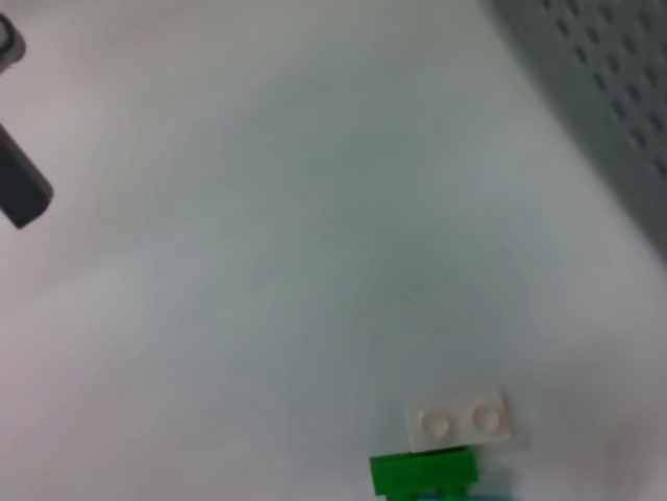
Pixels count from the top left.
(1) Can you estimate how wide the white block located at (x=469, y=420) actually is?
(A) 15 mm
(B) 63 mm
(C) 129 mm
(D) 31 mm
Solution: (A) 15 mm
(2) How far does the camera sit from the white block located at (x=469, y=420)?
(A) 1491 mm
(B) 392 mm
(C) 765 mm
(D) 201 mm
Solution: (D) 201 mm
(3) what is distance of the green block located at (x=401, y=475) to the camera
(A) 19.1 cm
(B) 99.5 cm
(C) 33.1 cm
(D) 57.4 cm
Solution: (A) 19.1 cm
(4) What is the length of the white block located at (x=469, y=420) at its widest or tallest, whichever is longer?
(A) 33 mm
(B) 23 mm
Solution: (A) 33 mm
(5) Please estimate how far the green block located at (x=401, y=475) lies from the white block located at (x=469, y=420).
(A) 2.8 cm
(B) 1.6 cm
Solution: (A) 2.8 cm
